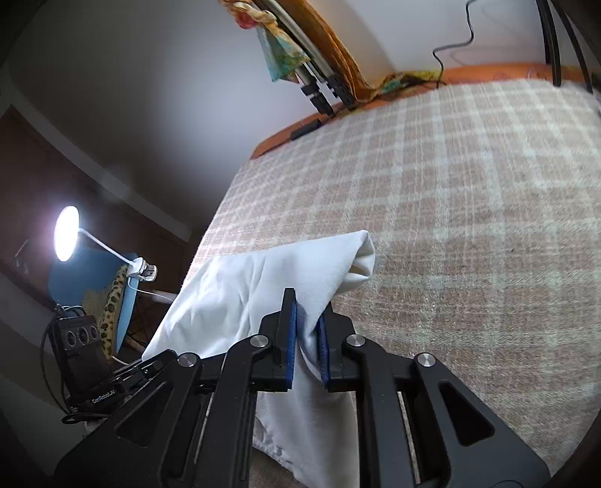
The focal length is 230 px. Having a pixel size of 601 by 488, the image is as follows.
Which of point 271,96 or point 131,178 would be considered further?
point 131,178

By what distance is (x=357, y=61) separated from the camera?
30.3 centimetres

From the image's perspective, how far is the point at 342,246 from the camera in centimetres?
12.3

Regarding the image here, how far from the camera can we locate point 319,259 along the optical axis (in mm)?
123

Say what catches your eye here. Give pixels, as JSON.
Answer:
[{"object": "desk lamp", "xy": [68, 233]}, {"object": "blue chair", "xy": [94, 285]}]

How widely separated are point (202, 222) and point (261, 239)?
123.8 centimetres

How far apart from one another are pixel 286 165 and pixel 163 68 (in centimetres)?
44.2

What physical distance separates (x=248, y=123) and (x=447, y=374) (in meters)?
0.60

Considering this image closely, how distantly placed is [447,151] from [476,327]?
0.17 meters

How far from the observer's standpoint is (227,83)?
418mm

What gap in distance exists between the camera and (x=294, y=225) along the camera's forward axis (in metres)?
0.28

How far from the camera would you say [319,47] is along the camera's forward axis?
0.27m

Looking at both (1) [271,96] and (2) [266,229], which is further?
(1) [271,96]

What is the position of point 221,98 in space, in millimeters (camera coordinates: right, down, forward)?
(-197, -335, 467)

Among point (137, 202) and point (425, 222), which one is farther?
point (137, 202)

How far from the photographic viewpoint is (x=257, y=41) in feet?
1.01

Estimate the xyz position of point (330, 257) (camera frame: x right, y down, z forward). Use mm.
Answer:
(15, 11, 120)

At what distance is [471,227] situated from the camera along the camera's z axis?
0.14 meters
